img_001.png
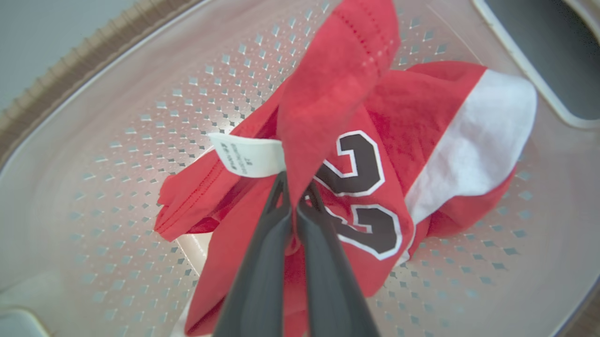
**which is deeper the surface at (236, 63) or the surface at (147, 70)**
surface at (236, 63)

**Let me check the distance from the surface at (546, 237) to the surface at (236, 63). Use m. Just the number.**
0.219

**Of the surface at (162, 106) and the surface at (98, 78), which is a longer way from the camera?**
surface at (162, 106)

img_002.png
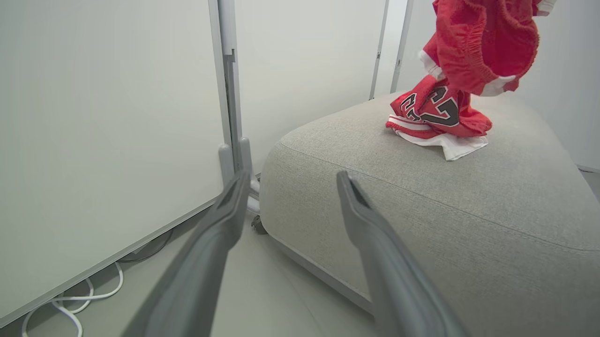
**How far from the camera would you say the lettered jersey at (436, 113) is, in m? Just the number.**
0.369

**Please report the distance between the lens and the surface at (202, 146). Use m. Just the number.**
0.627

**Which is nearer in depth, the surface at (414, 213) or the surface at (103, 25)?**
surface at (414, 213)

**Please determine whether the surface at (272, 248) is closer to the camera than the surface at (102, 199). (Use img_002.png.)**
no

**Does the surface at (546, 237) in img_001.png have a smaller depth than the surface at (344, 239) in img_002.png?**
yes

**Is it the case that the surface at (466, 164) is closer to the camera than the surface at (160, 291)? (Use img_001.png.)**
yes

